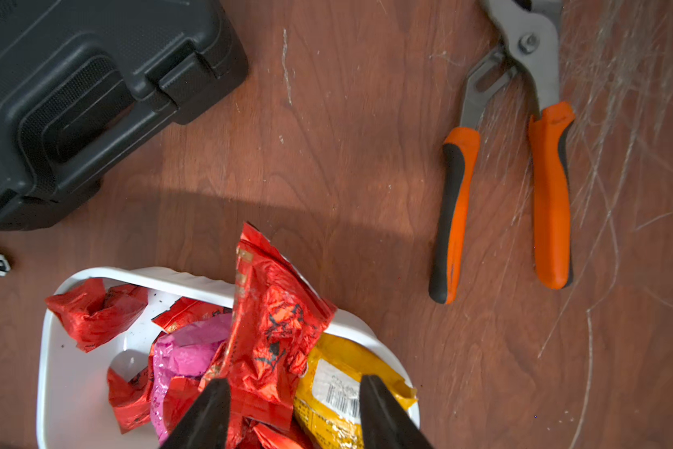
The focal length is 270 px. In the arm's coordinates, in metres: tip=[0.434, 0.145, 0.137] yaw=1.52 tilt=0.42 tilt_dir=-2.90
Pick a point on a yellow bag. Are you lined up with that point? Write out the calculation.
Yellow bag: pixel (340, 360)
Where the gripper would land: (308, 348)
Gap right in the image ≈ 0.016 m
Gap up in the image ≈ -0.010 m
Image right, in the arm's axes = (cos(yaw), sin(yaw)) = (cos(1.52), sin(1.52)) = (0.051, 0.999)
Image up, in the arm's axes = (-sin(yaw), cos(yaw)) = (-0.999, 0.051)
Move = gap right * image right + gap up * image up = 0.016 * (0.051, 0.999) + (-0.010) * (-0.999, 0.051) = (0.011, 0.015) m
New position = tip + move = (0.434, 0.145) + (0.011, 0.015) = (0.445, 0.160) m
Distance to move = sqrt(0.011^2 + 0.015^2) = 0.019 m
Lined up (within 0.02 m)? 0.019 < 0.02, so yes
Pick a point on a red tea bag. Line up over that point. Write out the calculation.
Red tea bag: pixel (94, 312)
Where the gripper would land: (308, 348)
Gap right in the image ≈ -0.146 m
Gap up in the image ≈ -0.001 m
Image right, in the arm's axes = (cos(yaw), sin(yaw)) = (cos(1.52), sin(1.52)) = (0.051, 0.999)
Image up, in the arm's axes = (-sin(yaw), cos(yaw)) = (-0.999, 0.051)
Move = gap right * image right + gap up * image up = -0.146 * (0.051, 0.999) + (-0.001) * (-0.999, 0.051) = (-0.006, -0.146) m
New position = tip + move = (0.434, 0.145) + (-0.006, -0.146) = (0.428, -0.001) m
Distance to move = sqrt((-0.006)^2 + (-0.146)^2) = 0.146 m
Lined up to begin with (within 0.02 m)? 0.146 >= 0.02, so no
